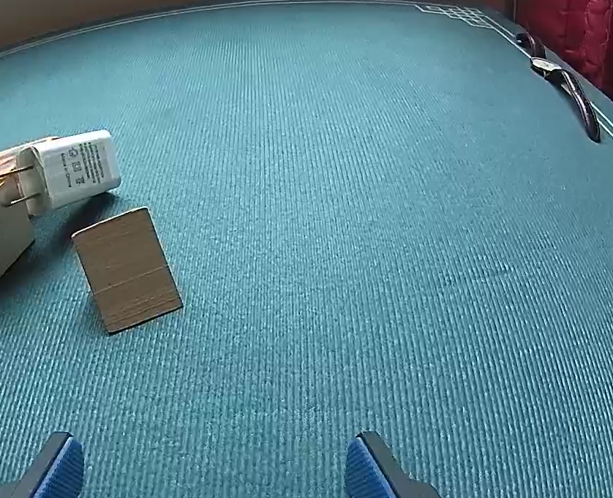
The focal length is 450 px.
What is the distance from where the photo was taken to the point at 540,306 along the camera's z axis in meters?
0.16

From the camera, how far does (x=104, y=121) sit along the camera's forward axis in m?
0.26

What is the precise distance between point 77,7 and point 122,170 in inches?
15.54

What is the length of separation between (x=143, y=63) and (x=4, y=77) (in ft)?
0.52

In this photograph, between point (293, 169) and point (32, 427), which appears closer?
point (32, 427)

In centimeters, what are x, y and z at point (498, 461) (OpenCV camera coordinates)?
(6.2, 6.1, 11.9)

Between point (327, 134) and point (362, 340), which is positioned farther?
point (327, 134)

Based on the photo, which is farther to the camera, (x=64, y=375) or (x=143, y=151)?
(x=143, y=151)

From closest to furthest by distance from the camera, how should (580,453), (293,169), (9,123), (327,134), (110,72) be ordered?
(580,453), (293,169), (327,134), (9,123), (110,72)

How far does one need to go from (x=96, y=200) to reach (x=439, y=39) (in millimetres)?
319

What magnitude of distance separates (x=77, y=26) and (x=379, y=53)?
343mm

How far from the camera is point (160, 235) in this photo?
18.2cm

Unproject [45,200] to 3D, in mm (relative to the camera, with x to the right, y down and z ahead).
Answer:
(-106, -24, 164)

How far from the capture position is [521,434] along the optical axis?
4.92 inches

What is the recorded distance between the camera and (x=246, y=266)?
0.559 feet

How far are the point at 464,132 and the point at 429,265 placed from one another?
11.3 cm

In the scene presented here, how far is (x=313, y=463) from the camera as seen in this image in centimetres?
11.9

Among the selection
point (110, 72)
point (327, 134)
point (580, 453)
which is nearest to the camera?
point (580, 453)

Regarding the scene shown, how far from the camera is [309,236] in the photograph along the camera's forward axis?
0.599 feet

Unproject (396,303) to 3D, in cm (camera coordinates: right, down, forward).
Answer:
(3.3, 1.9, 16.0)

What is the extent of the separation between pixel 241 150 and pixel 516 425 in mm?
176

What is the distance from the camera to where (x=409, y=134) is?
241mm

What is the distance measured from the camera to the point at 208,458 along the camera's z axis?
0.387 ft
